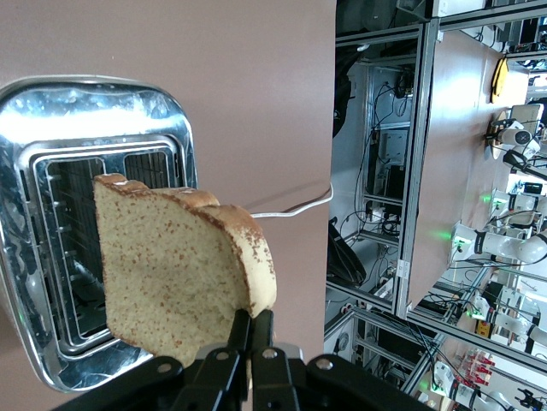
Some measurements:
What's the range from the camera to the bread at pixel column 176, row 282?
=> Approximately 178 mm.
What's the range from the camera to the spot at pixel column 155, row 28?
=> Approximately 429 mm.
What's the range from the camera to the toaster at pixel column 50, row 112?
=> Approximately 214 mm.
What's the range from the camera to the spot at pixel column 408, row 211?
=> Approximately 1319 mm.
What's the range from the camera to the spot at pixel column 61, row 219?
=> Approximately 234 mm.
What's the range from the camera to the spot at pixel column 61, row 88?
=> Approximately 217 mm.
